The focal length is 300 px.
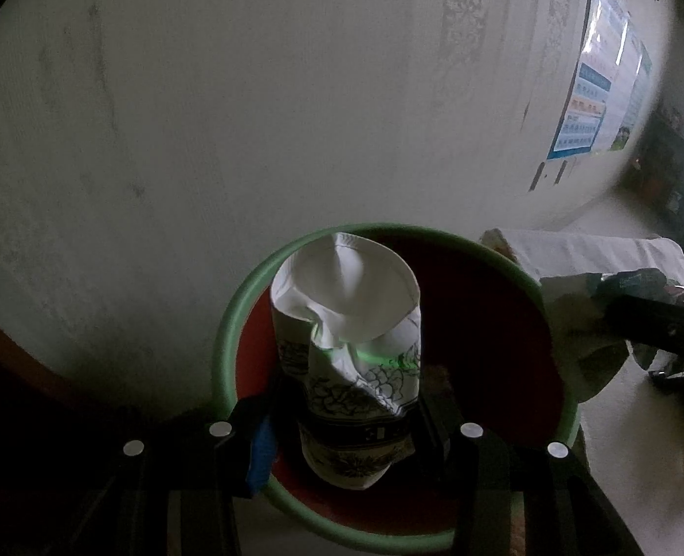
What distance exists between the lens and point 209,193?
264 millimetres

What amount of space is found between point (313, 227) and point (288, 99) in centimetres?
16.6

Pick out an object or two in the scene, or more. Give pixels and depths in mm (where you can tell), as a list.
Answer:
- crushed white paper cup (351, 346): 81 mm
- wrapper (631, 282)

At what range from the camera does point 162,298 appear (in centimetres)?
31.0

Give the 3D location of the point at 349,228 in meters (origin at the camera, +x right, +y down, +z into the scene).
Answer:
(0.006, -0.042, 0.250)

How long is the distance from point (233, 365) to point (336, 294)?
0.107 meters

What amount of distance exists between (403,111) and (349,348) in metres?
0.323

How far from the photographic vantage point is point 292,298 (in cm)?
8.8

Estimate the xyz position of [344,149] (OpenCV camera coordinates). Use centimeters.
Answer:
(0.3, -14.3, 31.4)

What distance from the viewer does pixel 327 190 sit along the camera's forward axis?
342mm

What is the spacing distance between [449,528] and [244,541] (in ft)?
1.996

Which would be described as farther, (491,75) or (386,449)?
(491,75)

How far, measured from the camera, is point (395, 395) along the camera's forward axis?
0.278 feet

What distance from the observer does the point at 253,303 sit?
0.195 metres

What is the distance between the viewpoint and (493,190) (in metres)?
0.539

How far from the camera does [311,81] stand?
0.775ft

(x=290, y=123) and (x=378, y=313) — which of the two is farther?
(x=290, y=123)

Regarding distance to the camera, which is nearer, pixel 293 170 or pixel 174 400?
pixel 293 170
